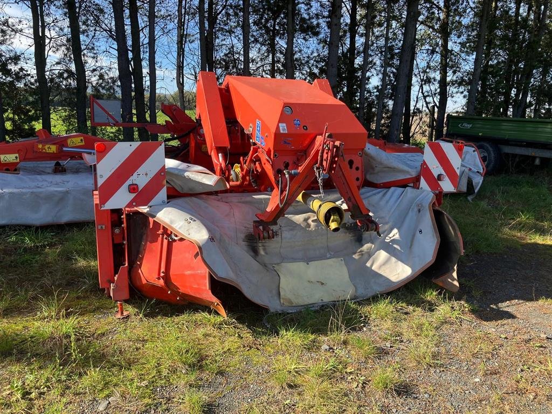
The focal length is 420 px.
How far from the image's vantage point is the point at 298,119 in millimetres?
3234

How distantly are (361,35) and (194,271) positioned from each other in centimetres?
1692

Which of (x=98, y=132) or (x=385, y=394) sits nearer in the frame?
(x=385, y=394)

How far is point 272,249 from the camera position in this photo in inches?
141

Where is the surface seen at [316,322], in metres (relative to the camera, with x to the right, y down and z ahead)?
(0.29, 0.84, 3.04)

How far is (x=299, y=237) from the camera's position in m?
3.65

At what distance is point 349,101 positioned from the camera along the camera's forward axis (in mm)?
16047

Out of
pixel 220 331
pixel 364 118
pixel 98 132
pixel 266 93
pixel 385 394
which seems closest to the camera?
pixel 385 394

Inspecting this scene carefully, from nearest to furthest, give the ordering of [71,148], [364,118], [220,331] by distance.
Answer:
[220,331]
[71,148]
[364,118]

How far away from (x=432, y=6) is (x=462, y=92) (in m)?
3.78

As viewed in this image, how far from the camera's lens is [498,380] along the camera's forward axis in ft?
8.03

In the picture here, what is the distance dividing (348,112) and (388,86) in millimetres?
16509

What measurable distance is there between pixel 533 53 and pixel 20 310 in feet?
55.1

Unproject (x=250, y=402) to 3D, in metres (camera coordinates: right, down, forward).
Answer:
(-0.14, 1.04, 2.24)

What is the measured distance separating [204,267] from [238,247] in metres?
0.48

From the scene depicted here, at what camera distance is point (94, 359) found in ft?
8.39

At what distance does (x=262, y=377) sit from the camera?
2.45 metres

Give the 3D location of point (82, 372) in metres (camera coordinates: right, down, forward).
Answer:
(-1.12, 0.96, 2.43)

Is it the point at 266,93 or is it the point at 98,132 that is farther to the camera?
the point at 98,132

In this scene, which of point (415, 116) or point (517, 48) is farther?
point (415, 116)

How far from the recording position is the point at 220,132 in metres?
4.07

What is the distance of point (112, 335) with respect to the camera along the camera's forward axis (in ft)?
9.40

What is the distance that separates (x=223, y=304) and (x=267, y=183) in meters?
1.20
